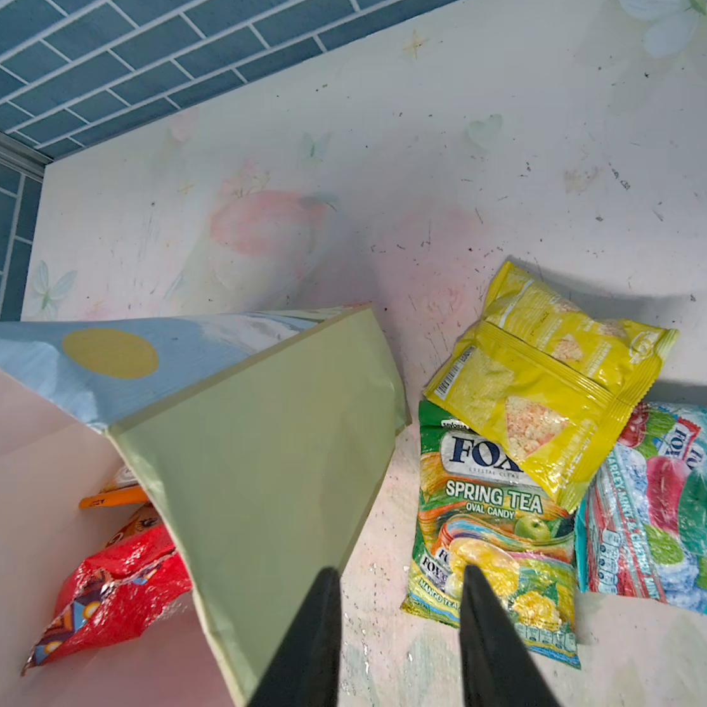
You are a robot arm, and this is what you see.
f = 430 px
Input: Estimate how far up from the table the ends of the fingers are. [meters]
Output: about 0.275 m
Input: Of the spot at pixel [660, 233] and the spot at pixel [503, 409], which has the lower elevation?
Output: the spot at pixel [660, 233]
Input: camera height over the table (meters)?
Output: about 0.369 m
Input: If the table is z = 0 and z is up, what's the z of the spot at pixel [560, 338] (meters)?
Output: about 0.046 m
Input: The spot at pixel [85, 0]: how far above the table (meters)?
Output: about 0.138 m
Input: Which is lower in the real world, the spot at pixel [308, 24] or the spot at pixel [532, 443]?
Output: the spot at pixel [308, 24]
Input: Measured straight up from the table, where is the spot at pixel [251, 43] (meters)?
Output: about 0.023 m
